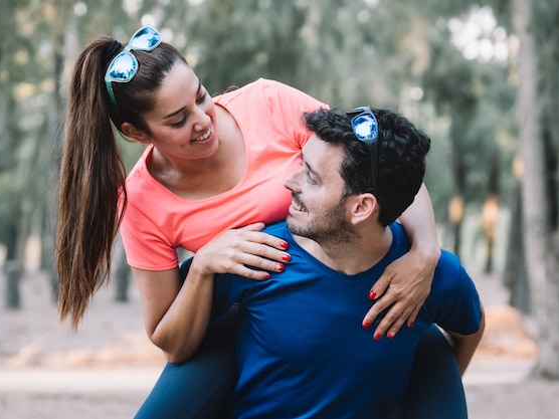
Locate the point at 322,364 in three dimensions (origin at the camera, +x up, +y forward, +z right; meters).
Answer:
(-0.51, 2.66, 0.14)

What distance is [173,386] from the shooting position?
112 inches

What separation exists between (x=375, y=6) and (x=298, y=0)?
113 cm

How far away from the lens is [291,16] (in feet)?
38.7

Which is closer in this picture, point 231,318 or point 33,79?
point 231,318

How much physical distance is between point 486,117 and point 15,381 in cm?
1432

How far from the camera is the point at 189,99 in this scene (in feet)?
9.13

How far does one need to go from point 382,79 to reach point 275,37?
5.60 feet

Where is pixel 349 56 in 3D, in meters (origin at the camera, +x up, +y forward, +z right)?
(2.23, 11.73, 1.02)

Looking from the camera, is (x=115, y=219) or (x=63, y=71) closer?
(x=115, y=219)

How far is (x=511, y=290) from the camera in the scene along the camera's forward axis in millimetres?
18887

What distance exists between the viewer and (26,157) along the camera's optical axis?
2094cm

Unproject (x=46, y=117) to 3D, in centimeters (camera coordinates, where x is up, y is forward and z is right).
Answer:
(222, 1925, -558)

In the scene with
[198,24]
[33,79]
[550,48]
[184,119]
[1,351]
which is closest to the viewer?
[184,119]

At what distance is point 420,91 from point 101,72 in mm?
13392

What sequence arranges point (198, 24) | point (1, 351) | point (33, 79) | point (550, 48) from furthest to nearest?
point (33, 79) > point (1, 351) > point (198, 24) > point (550, 48)

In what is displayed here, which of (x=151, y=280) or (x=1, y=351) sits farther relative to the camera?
(x=1, y=351)

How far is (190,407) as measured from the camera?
2844 millimetres

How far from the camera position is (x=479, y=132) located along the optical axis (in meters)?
21.4

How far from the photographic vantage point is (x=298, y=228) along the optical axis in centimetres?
263

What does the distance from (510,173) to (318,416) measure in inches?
886

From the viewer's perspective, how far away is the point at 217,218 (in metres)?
2.93

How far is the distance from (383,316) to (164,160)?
1031 millimetres
